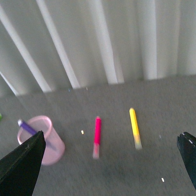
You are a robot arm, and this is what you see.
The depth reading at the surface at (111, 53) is 549 mm.
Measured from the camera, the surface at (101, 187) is 355 mm away.
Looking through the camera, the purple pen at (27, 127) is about 391 mm away.
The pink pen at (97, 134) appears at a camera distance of 453 mm.
